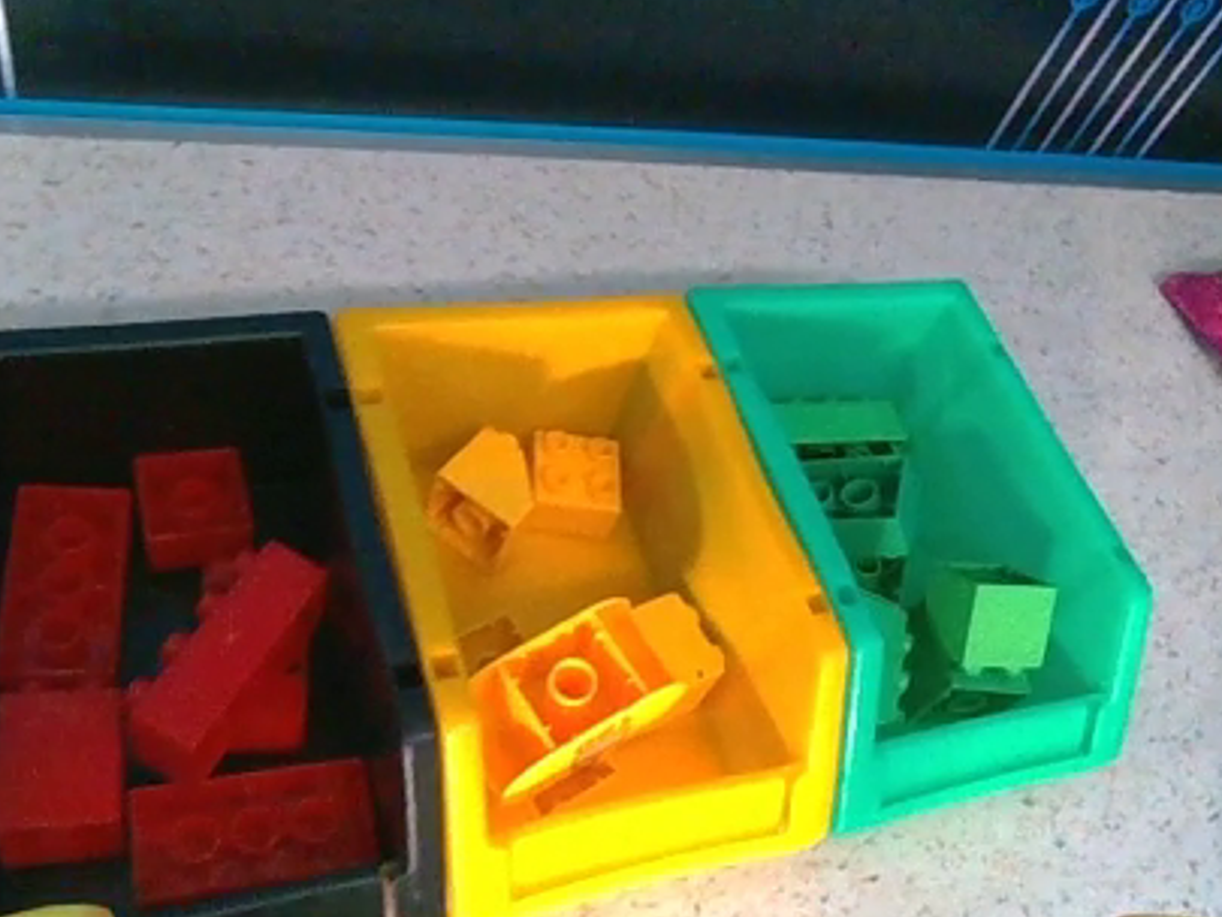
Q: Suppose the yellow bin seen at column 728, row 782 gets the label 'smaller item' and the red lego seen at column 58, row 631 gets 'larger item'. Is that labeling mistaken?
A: yes
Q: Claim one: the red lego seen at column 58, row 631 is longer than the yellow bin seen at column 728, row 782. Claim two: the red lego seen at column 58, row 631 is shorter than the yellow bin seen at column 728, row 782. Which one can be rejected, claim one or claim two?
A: claim one
